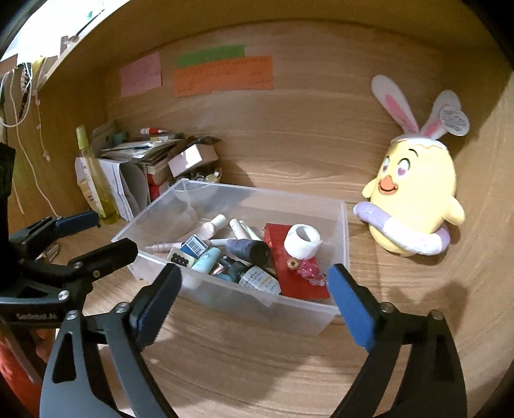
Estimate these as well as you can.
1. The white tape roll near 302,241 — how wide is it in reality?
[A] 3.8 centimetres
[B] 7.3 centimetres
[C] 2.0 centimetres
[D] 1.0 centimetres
[A] 3.8 centimetres
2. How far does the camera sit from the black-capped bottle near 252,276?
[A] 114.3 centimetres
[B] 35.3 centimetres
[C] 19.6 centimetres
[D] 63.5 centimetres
[C] 19.6 centimetres
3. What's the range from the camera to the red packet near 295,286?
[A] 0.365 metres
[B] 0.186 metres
[B] 0.186 metres
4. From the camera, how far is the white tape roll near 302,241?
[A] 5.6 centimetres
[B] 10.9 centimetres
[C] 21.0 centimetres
[C] 21.0 centimetres
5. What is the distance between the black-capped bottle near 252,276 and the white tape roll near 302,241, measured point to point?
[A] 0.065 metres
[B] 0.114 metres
[A] 0.065 metres
